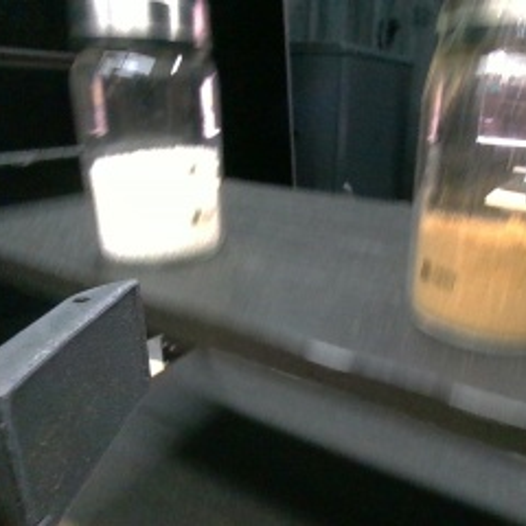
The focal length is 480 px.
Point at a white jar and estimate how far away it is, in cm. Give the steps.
Position in the image: (154, 143)
Edge pixels: (78, 134), (220, 125)
Apparent size = sqrt((220 - 78)^2 + (134 - 125)^2) = 142 px
Real size: about 5.6 cm
Distance = focal length * real size / apparent size = 480 * 5.6 / 142 = 18.9 cm
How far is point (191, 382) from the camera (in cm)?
64.3
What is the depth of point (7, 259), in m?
0.210
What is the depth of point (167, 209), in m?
0.196
